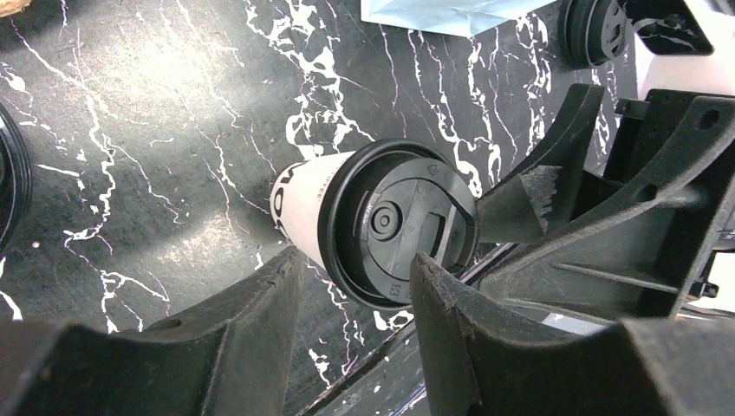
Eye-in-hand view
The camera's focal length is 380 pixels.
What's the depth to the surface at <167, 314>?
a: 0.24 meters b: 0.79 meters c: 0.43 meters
a
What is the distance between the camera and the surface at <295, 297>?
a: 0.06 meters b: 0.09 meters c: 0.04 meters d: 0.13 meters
d
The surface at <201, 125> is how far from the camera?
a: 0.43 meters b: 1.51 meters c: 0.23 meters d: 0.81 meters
c
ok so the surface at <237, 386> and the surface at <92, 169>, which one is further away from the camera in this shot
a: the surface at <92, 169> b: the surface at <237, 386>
a
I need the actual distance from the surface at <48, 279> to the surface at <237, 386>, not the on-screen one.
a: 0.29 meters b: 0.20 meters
b
